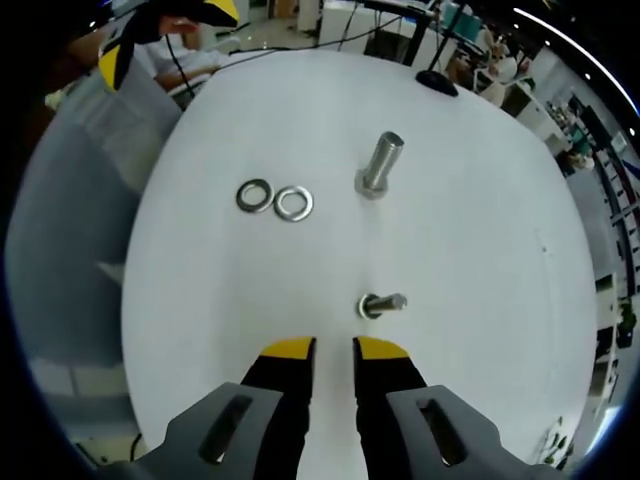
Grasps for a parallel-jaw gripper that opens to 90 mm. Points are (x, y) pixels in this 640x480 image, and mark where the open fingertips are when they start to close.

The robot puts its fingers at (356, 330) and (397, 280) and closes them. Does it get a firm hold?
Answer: Yes

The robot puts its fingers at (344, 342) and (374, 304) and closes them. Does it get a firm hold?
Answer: No

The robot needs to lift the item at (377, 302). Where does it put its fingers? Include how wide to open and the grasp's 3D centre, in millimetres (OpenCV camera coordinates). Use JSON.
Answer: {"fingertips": [[367, 326], [396, 291]], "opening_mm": 31, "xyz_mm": [36, 42, 131]}

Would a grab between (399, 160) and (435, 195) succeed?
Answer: No

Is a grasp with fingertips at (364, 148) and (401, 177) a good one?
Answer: Yes

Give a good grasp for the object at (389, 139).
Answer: [[362, 147], [398, 182]]

